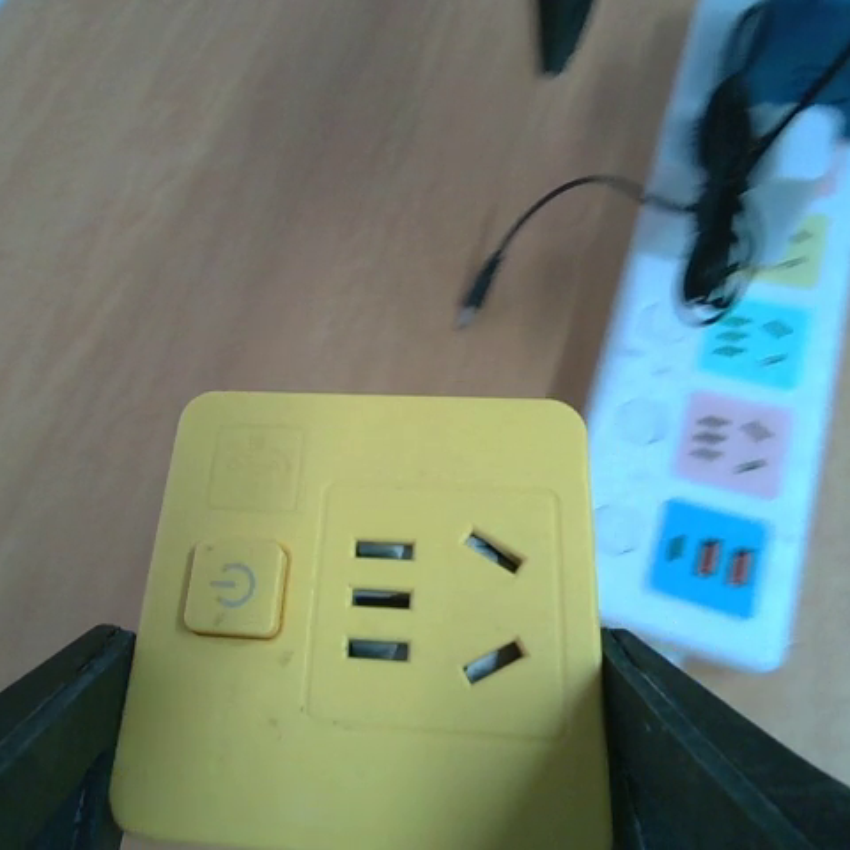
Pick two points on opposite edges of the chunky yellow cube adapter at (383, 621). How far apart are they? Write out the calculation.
True span ≈ 5.6 cm
Edge pixels: (142, 621), (597, 621)
Span in pixels = 597 − 142 = 455 px
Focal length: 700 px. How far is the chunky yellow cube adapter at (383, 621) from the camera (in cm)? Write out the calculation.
Distance = focal length × true span ÷ span in pixels = 700 × 5.6 ÷ 455 = 8.6 cm
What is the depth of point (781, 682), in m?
0.241
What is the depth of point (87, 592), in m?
0.306
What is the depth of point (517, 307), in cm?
31.1
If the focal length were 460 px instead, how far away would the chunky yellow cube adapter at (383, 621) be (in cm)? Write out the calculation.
Distance = focal length × true span ÷ span in pixels = 460 × 5.6 ÷ 455 = 5.7 cm
